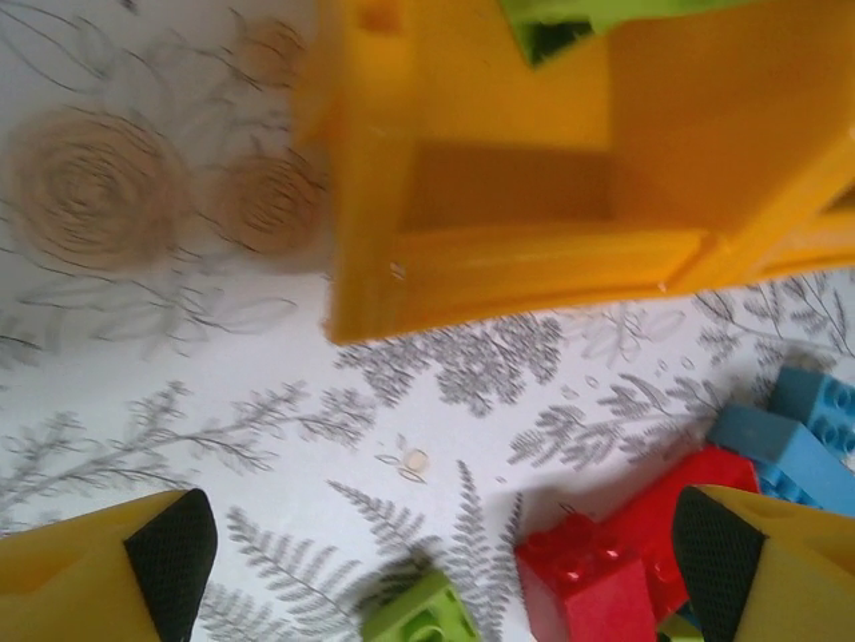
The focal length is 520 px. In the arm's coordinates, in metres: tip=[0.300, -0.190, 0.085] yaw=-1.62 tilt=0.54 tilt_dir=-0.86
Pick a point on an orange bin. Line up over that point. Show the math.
Orange bin: pixel (672, 157)
Spot straight below the gripper: (346, 417)
Gap right in the picture ≈ 0.094 m
Gap up in the picture ≈ 0.078 m
Picture right, in the arm's axes = (cos(yaw), sin(yaw)) = (cos(-1.62), sin(-1.62)) = (-0.049, -0.999)
Picture up, in the arm's axes = (-sin(yaw), cos(yaw)) = (0.999, -0.049)
Move = gap right * picture right + gap up * picture up = 0.094 * (-0.049, -0.999) + 0.078 * (0.999, -0.049) = (0.073, -0.098) m
New position = tip + move = (0.300, -0.190) + (0.073, -0.098) = (0.373, -0.288) m
Length of the move = sqrt(0.073^2 + (-0.098)^2) = 0.122 m
Already lined up (within 0.02 m)? 0.122 >= 0.02, so no
